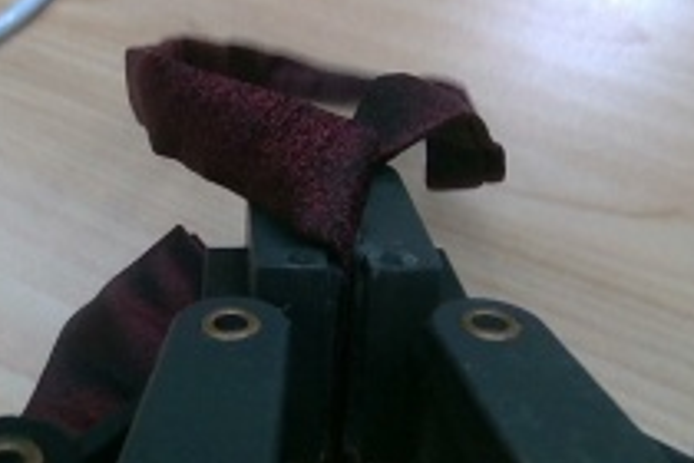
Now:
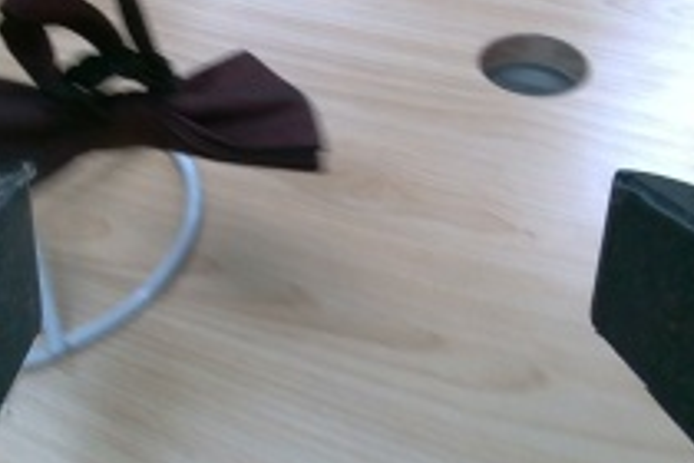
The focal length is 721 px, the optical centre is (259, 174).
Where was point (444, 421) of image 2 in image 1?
hidden
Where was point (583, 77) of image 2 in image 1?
out of view
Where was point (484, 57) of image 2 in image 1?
out of view
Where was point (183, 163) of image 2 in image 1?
out of view
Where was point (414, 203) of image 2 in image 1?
out of view
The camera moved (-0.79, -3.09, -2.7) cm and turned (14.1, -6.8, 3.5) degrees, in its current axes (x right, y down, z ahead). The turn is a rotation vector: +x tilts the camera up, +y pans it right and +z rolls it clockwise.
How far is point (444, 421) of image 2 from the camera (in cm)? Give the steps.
In image 1: hidden, so can't triangulate
Estimated depth: about 21.5 cm
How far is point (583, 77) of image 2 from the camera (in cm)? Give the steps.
In image 1: out of view, so can't triangulate
Estimated depth: about 32.5 cm
